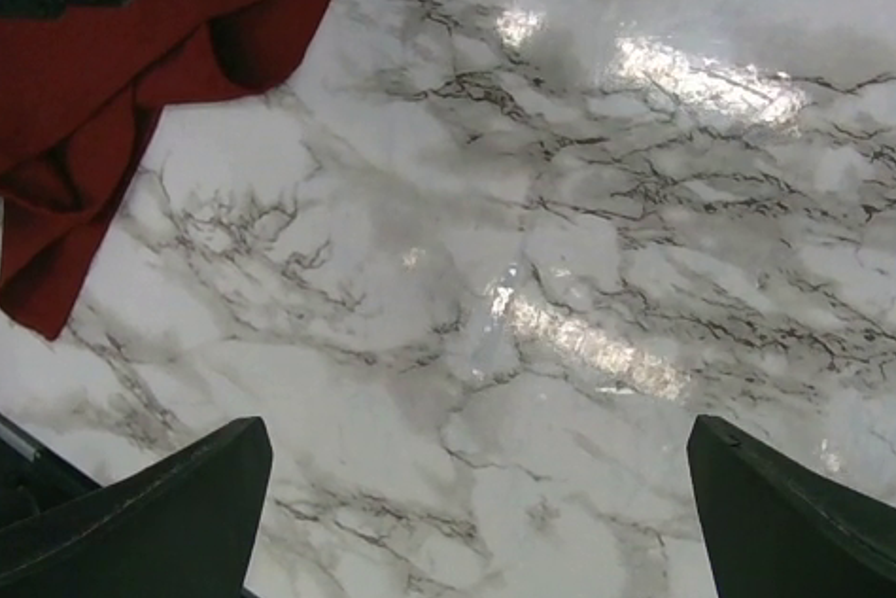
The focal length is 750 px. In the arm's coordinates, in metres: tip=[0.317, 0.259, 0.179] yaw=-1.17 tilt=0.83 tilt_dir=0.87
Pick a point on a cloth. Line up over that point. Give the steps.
Cloth: at (36, 114)
Spot straight below the gripper: (673, 329)
Gap right in the image ≈ -0.346 m
Gap up in the image ≈ 0.106 m
Image right, in the arm's axes = (cos(yaw), sin(yaw)) = (cos(-1.17), sin(-1.17)) = (0.390, -0.921)
Image up, in the arm's axes = (-sin(yaw), cos(yaw)) = (0.921, 0.390)
Move = gap right * image right + gap up * image up = -0.346 * (0.390, -0.921) + 0.106 * (0.921, 0.390) = (-0.037, 0.360) m
Target = tip + move = (0.317, 0.259) + (-0.037, 0.360) = (0.280, 0.619) m
Length of the move = sqrt((-0.037)^2 + 0.360^2) = 0.362 m
Lined up already (within 0.02 m)? 0.362 >= 0.02, so no
